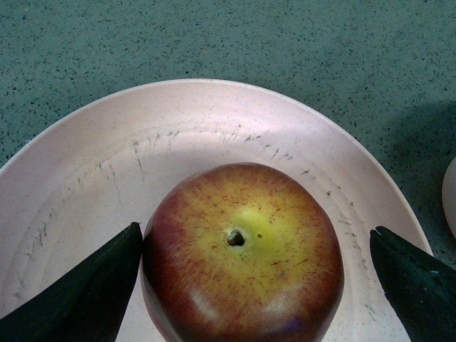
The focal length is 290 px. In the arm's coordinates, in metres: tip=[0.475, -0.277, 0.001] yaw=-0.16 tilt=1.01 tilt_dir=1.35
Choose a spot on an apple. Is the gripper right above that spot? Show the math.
Apple: pixel (241, 263)
Spot straight below the gripper: (252, 234)
Error right in the image ≈ -0.006 m
Error up in the image ≈ -0.012 m
Image right, in the arm's axes = (cos(yaw), sin(yaw)) = (cos(-0.16), sin(-0.16)) = (0.987, -0.159)
Image up, in the arm's axes = (-sin(yaw), cos(yaw)) = (0.159, 0.987)
Move = error right × image right + error up × image up = -0.006 × (0.987, -0.159) + (-0.012) × (0.159, 0.987) = (-0.008, -0.011) m
Goal = tip + move = (0.475, -0.277) + (-0.008, -0.011) = (0.467, -0.288) m
Distance to move = √((-0.008)² + (-0.011)²) = 0.014 m
Lined up (within 0.02 m)? 0.014 < 0.02, so yes
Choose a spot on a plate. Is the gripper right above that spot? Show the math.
Plate: pixel (95, 174)
Spot straight below the gripper: (252, 234)
Error right in the image ≈ -0.079 m
Error up in the image ≈ 0.047 m
Image right, in the arm's axes = (cos(yaw), sin(yaw)) = (cos(-0.16), sin(-0.16)) = (0.987, -0.159)
Image up, in the arm's axes = (-sin(yaw), cos(yaw)) = (0.159, 0.987)
Move = error right × image right + error up × image up = -0.079 × (0.987, -0.159) + 0.047 × (0.159, 0.987) = (-0.071, 0.059) m
Goal = tip + move = (0.475, -0.277) + (-0.071, 0.059) = (0.404, -0.218) m
Distance to move = √((-0.071)² + 0.059²) = 0.092 m
Lined up (within 0.02 m)? 0.092 ≥ 0.02, so no
